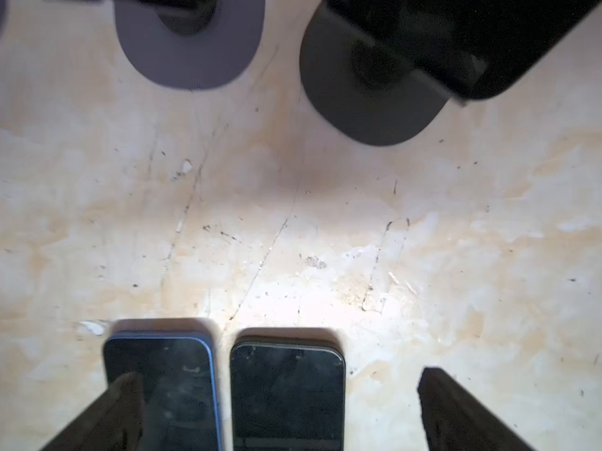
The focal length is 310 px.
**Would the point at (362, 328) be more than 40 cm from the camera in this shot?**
No.

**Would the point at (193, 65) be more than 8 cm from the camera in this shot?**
Yes.

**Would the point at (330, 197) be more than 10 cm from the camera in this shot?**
Yes.

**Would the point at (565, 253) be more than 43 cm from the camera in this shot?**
No.

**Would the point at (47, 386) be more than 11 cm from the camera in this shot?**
Yes.

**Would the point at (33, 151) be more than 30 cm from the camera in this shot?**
No.

